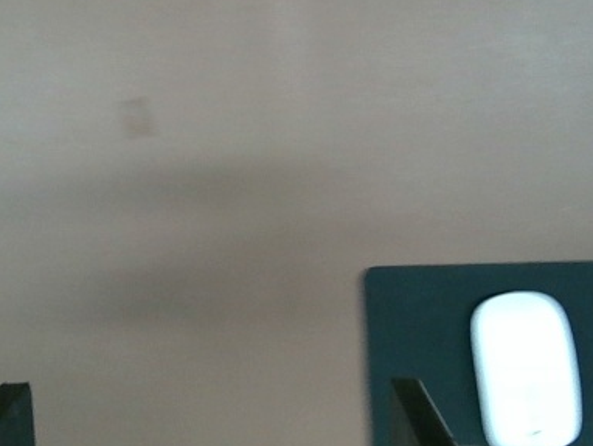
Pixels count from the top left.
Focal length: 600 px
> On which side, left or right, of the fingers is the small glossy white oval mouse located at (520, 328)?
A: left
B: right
B: right
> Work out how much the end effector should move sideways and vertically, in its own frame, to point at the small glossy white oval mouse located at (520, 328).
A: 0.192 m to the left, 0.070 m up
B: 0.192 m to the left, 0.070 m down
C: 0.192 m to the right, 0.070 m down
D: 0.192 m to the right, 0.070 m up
C: 0.192 m to the right, 0.070 m down
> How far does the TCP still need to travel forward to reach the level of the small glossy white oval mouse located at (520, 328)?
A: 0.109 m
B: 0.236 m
B: 0.236 m
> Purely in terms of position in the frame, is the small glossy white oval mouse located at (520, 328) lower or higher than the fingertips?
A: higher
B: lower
A: higher
